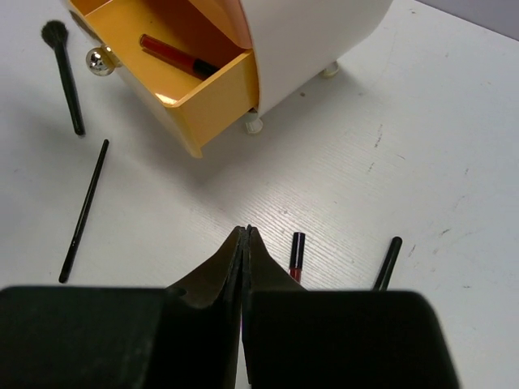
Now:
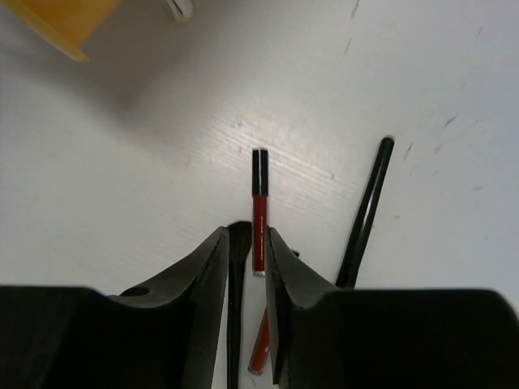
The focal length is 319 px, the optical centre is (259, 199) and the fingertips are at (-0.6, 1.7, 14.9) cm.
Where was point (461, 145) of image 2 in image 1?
[453, 251]
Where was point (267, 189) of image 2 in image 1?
[301, 264]
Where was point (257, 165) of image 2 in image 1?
[296, 245]
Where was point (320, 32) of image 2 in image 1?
[352, 154]
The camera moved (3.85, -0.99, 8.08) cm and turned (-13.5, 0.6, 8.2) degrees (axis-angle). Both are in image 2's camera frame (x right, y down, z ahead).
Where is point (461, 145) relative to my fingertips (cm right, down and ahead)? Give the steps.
Same point in image 1: (453, 251)
Lens distortion: small, but the point shifts too little to triangulate reliably
Estimated depth ≈ 26.3 cm
Right of the camera ≈ 16.8 cm
Down from the camera ≈ -4.5 cm
Offset = (right, down, depth) − fingertips = (16.8, -4.5, 26.3) − (-0.6, 1.7, 14.9) = (17.4, -6.2, 11.4) cm
Would closing now pinch that exact spot? no
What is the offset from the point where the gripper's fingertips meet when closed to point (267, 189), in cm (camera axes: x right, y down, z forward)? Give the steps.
Same point in image 1: (301, 264)
Lens distortion: small
Corrected for the turn = (301, 264) rotated by (13.5, -0.6, -8.2) degrees = (300, 182)
Disparity in x = 300 − 267 = 33 px
Pixels from centre = 300 − 259 = 41 px
Depth = (focal length × move right − pixels from centre × move ahead) ÷ disparity = (319 × 3.85 − 41 × 8.08) ÷ 33 = (1228.15 − 331.28) ÷ 33 = 896.87 ÷ 33 = 27.2 cm
Right of the camera = (x − centre x) × depth ÷ focal length = (267 − 259) × 27.2 ÷ 319 = 0.7 cm
Down from the camera = (y − centre y) × depth ÷ focal length = (189 − 199) × 27.2 ÷ 319 = -0.9 cm
Offset = (right, down, depth) − fingertips = (0.7, -0.9, 27.2) − (-0.6, 1.7, 14.9) = (1.3, -2.6, 12.3) cm
Would closing now pinch that exact spot? no
